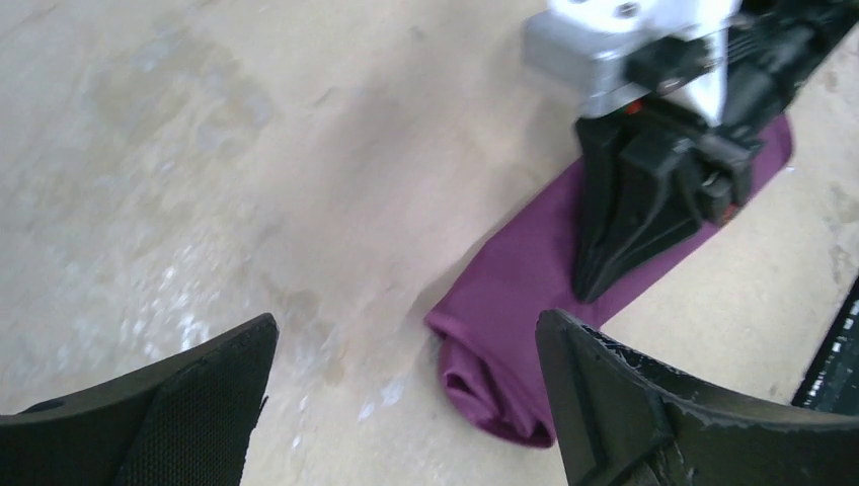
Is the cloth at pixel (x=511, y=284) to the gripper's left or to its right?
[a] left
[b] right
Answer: b
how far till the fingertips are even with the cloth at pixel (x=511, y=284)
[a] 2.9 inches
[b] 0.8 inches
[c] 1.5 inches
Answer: a
